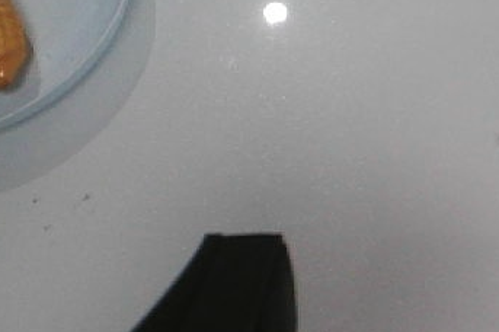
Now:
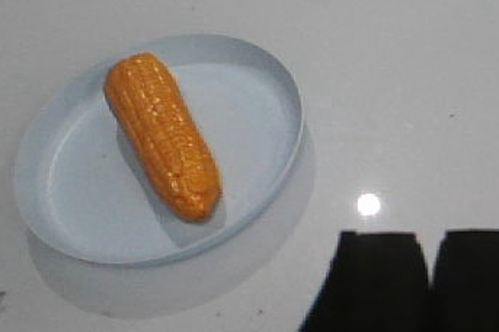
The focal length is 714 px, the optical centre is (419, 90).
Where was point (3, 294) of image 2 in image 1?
out of view
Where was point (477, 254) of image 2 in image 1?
on the gripper
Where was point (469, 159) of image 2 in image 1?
[343, 7]
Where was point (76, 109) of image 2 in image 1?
out of view
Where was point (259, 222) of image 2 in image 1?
[84, 87]
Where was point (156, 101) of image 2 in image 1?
out of view
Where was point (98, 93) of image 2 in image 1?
out of view
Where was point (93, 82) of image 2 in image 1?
out of view
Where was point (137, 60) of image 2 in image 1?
out of view
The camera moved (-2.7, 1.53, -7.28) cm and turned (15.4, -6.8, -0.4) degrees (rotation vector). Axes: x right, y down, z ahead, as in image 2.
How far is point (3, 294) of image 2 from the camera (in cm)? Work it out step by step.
Same point in image 1: out of view, so can't triangulate
Estimated depth ≈ 41.9 cm
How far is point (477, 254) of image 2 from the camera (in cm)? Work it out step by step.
Same point in image 1: it moves with the camera, so can't triangulate
Estimated depth ≈ 10.8 cm
